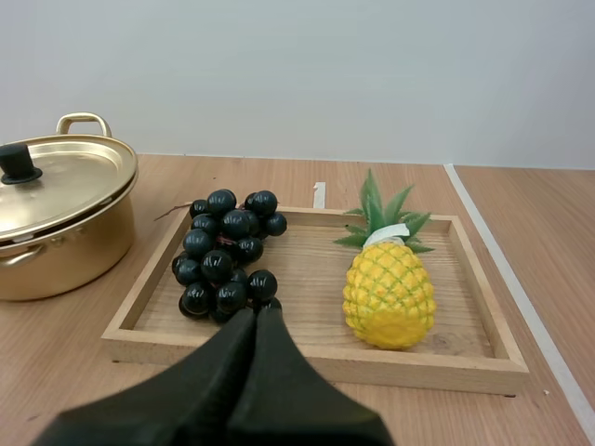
Using depth, how far is point [191, 207] from point [254, 76]? Answer: About 7.9 in, straight-line.
need distance point [322, 212] to point [416, 53] Answer: I'd say 8.4 in.
Compare the depth of point [298, 124] and point [322, 212]; which is closer to the camera? Answer: Point [322, 212], I think.
What's the depth to point [130, 228]? Answer: Depth: 12.7 in.
i need the depth for point [254, 76] Answer: That's 16.6 in.
From this vantage point, how far off is point [191, 207]? Answer: Looks like 12.1 in.
How far away does point [483, 172] sit from the point where this was shot? Answer: 17.8 in or so.
